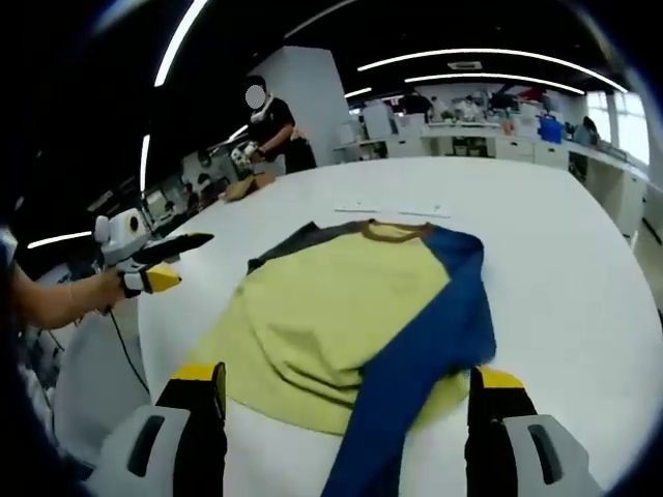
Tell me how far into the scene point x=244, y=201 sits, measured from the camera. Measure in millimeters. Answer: 1079 mm, roughly.
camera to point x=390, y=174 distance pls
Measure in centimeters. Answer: Around 72.0 cm.
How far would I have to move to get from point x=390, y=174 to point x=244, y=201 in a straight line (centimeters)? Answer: Approximately 78.4 cm.
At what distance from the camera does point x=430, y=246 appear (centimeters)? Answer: About 31.0 cm from the camera.
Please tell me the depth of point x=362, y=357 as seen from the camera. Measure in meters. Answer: That's 0.176 m.
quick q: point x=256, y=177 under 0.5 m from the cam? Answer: Nope
